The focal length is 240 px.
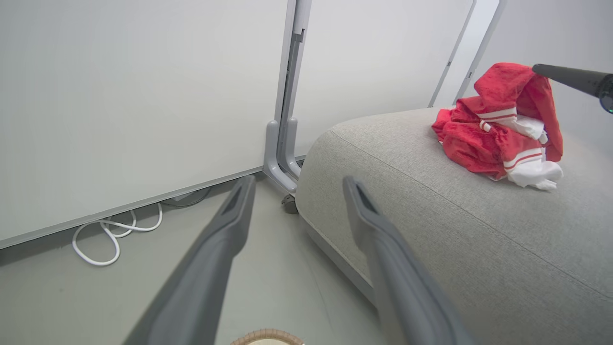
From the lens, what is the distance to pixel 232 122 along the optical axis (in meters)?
0.631

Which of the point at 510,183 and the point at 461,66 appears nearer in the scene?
the point at 510,183

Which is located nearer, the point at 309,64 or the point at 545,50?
the point at 309,64

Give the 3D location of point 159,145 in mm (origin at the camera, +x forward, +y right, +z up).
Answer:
(532, -343, 47)

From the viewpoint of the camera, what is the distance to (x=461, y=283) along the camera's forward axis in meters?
0.302

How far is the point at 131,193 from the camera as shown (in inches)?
21.29

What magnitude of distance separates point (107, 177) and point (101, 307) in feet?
0.851

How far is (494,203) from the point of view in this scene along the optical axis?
31.0cm

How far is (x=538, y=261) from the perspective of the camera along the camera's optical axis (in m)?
0.257

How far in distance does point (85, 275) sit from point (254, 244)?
0.361m

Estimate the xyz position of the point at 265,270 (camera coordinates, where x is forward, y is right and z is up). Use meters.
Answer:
(0.553, -0.100, -0.250)

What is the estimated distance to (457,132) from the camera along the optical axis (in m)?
0.376

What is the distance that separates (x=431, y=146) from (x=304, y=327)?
430 mm

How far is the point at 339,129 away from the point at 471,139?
0.782 ft

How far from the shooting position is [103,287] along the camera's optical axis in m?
0.453

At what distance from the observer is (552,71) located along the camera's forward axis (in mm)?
289

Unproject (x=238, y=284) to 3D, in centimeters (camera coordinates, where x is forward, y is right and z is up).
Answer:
(51.2, -15.3, -26.4)

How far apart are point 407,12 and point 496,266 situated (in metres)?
0.924

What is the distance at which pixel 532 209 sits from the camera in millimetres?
301

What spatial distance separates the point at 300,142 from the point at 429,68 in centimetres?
83.6

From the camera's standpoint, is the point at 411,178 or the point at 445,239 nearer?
the point at 445,239

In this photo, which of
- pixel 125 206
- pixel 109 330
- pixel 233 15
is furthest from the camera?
pixel 125 206

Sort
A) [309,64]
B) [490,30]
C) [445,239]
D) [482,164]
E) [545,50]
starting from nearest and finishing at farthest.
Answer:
[445,239]
[482,164]
[309,64]
[545,50]
[490,30]
